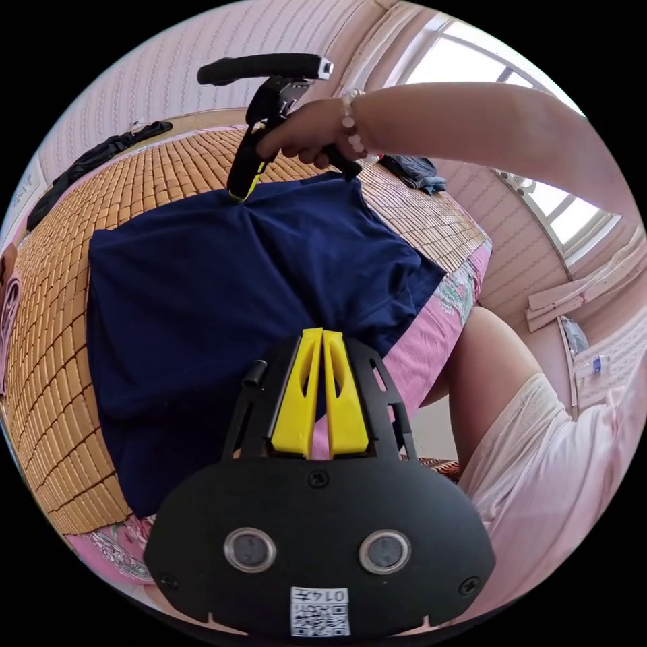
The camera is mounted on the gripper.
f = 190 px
Prompt: Need depth of point (275, 257) from the camera. A rough figure will do.
Response: 20 cm.

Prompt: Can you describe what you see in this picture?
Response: A dark blue piece of fabric lies on a tan tiled mat over a pink floral cloth, with a black and yellow gripper in front and a person's hand holding another gripper device over the fabric in a room with striped pink walls.

Prompt: is point (467, 416) behind point (228, 202) depth-wise
Response: Yes.

Prompt: Where along the depth axis is the pink sheet at (418, 350), counting from the camera? A rough figure will do.
Response: 23 cm.

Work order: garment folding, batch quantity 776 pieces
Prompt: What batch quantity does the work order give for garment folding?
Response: The work order gives a batch quantity of 776 pieces.

Prompt: Judging from the image, how far is the pink sheet at (418, 350) from point (453, 407)? A rough figure will do.
Response: 21 cm.

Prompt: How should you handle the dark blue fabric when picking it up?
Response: Pinch it gently by an edge or corner and lift slowly so it doesn't bunch up or snag.

